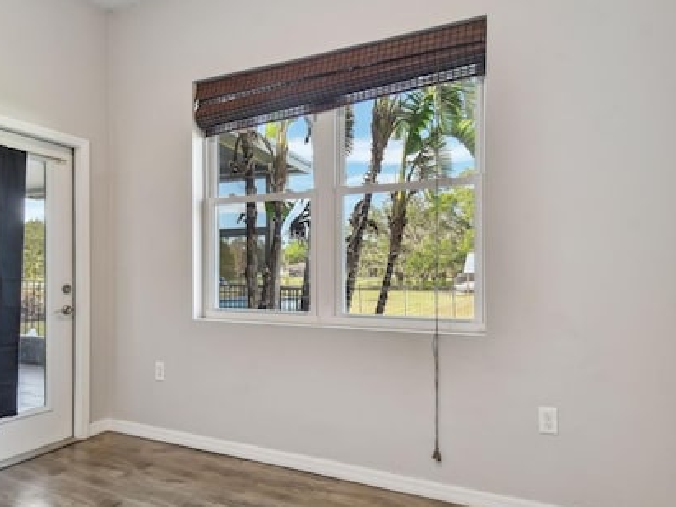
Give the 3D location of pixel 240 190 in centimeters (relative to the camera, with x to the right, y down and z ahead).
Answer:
(-64, -41, 319)

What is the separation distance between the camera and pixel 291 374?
9.05 ft

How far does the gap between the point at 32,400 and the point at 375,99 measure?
9.07ft

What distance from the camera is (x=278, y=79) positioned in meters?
2.92

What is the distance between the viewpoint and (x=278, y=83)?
2.92 meters

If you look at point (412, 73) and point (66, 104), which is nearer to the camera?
point (412, 73)

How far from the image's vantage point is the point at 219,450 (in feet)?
9.62

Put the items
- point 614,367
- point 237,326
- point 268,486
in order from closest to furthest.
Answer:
point 614,367, point 268,486, point 237,326

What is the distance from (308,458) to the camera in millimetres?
2681

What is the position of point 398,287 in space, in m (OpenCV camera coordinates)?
(0.33, 0.19, 2.66)

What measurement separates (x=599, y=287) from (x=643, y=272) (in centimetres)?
17

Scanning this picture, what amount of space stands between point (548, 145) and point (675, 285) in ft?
2.57

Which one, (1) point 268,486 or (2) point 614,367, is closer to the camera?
(2) point 614,367

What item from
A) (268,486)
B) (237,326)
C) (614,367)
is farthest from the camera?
(237,326)

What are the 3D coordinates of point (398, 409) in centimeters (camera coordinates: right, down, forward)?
(31, 81, 248)

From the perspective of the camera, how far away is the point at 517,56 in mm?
2326

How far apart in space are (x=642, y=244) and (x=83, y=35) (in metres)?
3.53

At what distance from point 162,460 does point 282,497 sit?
90cm

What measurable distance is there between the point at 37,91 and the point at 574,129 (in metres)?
3.02

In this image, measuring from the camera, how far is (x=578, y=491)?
82.9 inches

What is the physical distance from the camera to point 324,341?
8.82ft

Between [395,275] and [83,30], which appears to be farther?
[83,30]

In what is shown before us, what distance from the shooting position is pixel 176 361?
3119mm
